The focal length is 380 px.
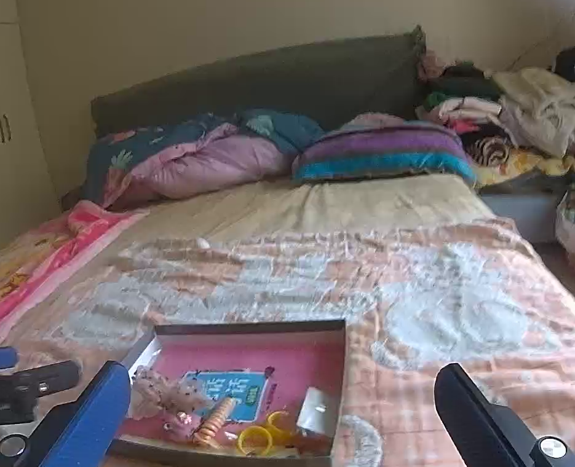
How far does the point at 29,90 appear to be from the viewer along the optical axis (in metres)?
2.445

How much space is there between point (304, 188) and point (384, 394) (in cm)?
97.4

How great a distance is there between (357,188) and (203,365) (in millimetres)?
866

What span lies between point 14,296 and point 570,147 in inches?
83.05

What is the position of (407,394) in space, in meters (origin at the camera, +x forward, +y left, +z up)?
(0.381, -0.136, -0.179)

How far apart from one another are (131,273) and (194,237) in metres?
0.230

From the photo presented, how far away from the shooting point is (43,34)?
2256mm

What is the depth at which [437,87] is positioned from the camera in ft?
5.514

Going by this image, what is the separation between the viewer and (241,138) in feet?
4.841

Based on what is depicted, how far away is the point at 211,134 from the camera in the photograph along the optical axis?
1531 mm

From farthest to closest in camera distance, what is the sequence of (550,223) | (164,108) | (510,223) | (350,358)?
(164,108), (550,223), (510,223), (350,358)

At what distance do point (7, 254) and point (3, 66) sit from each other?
1.981 m

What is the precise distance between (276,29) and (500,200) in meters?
1.647

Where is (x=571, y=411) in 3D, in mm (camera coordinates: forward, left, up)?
(284, -306, -182)

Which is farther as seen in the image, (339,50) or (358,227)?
(339,50)

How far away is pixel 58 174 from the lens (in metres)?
2.691

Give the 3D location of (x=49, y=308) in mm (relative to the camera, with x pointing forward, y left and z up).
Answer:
(748, 559, -166)

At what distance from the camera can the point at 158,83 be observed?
2.236 meters

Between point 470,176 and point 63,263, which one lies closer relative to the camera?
point 63,263

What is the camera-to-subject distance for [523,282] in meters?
0.542

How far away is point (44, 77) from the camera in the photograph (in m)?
2.388

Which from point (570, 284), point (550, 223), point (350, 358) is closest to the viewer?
point (350, 358)

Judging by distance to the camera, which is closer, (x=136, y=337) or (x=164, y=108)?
(x=136, y=337)
